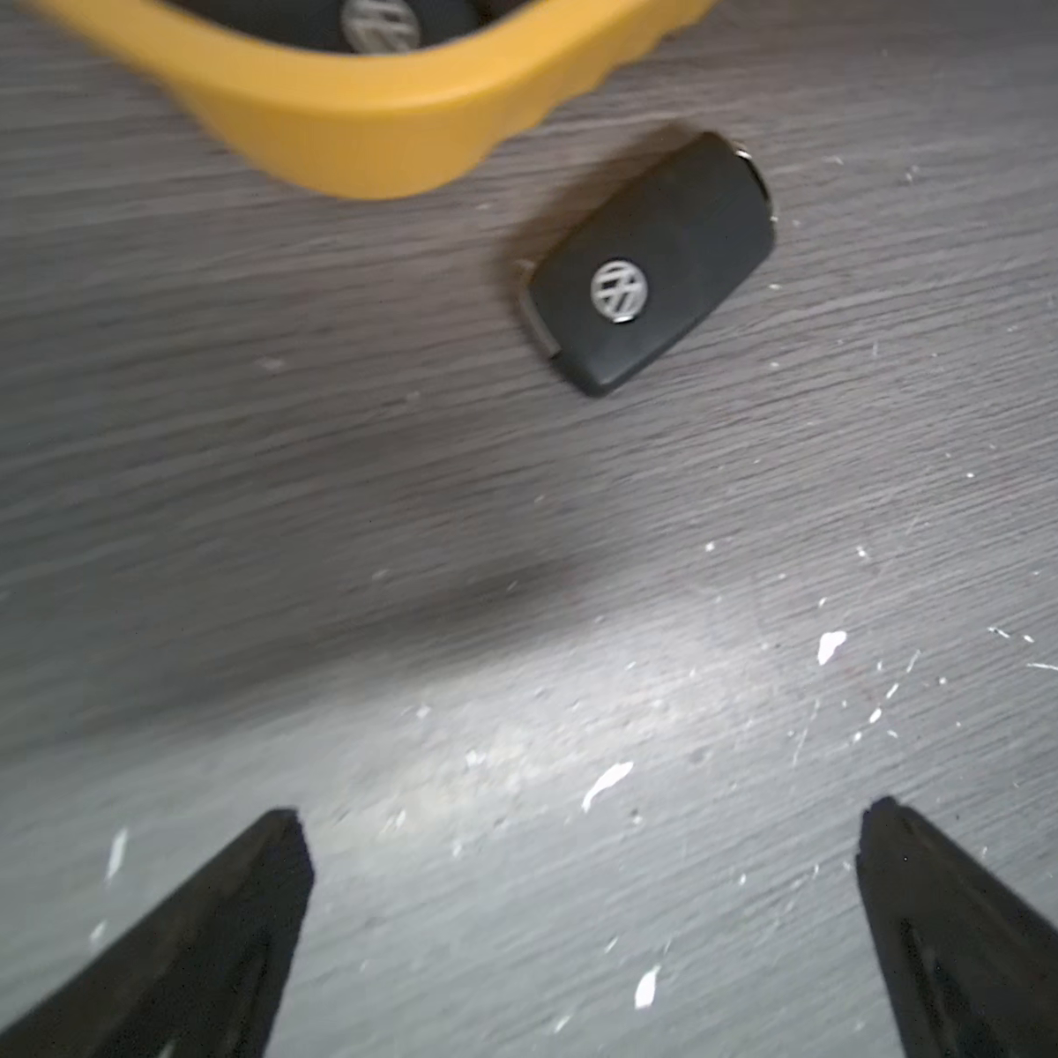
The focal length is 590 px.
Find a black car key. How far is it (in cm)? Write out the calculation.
Position in the image: (671, 244)
Edges: (550, 349), (757, 173)
Apparent size = √((757 - 550)² + (349 - 173)²) = 272 px
True size ≈ 6.4 cm
Distance from the camera = focal length × true size / apparent size = 590 × 6.4 / 272 = 13.9 cm
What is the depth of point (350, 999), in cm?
14.6
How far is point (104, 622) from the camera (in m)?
0.126
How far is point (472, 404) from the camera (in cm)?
14.3
